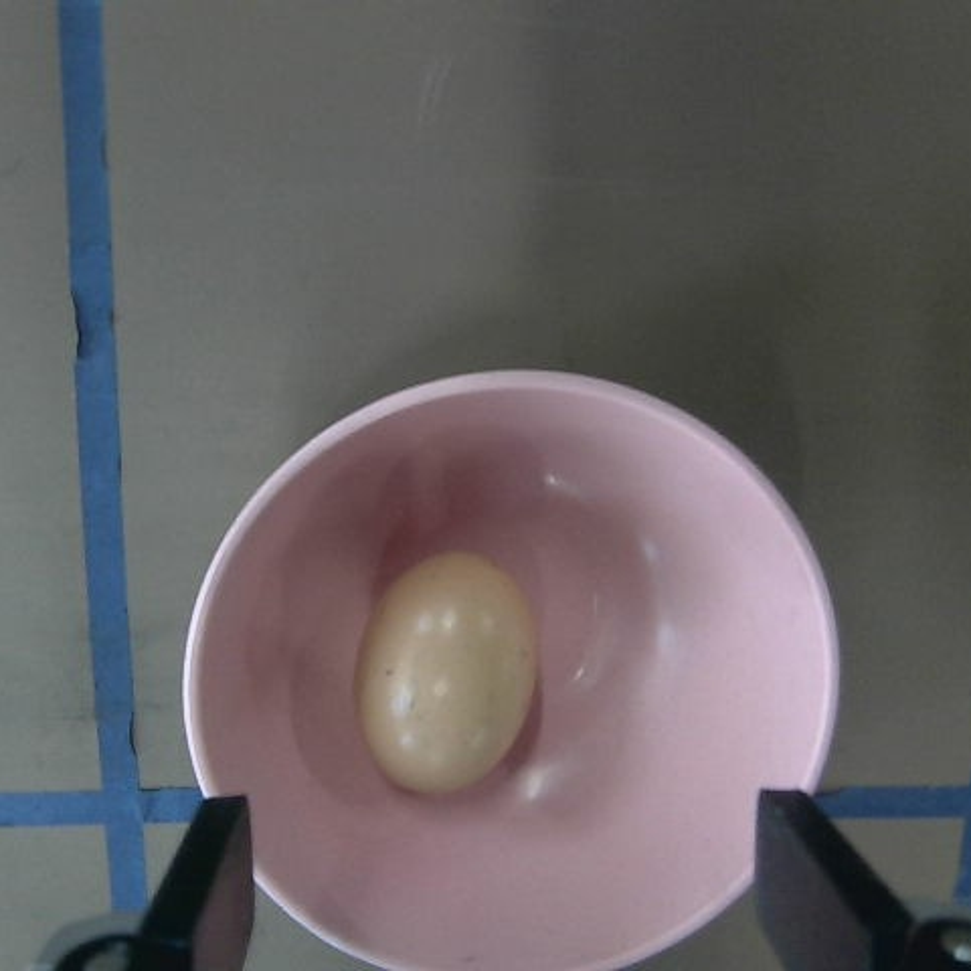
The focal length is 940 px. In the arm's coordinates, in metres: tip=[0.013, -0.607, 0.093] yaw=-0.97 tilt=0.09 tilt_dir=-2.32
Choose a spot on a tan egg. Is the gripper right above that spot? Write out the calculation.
Tan egg: at (448, 648)
Where the gripper would land: (474, 698)
Gap right in the picture ≈ -0.006 m
Gap up in the picture ≈ 0.011 m
Picture right, in the arm's axes = (cos(yaw), sin(yaw)) = (cos(-0.97), sin(-0.97)) = (0.565, -0.825)
Picture up, in the arm's axes = (-sin(yaw), cos(yaw)) = (0.825, 0.565)
Move = gap right × picture right + gap up × picture up = -0.006 × (0.565, -0.825) + 0.011 × (0.825, 0.565) = (0.006, 0.011) m
New position = tip + move = (0.013, -0.607) + (0.006, 0.011) = (0.019, -0.596) m
Length of the move = √(0.006² + 0.011²) = 0.013 m
Lined up (within 0.02 m)? 0.013 < 0.02, so yes
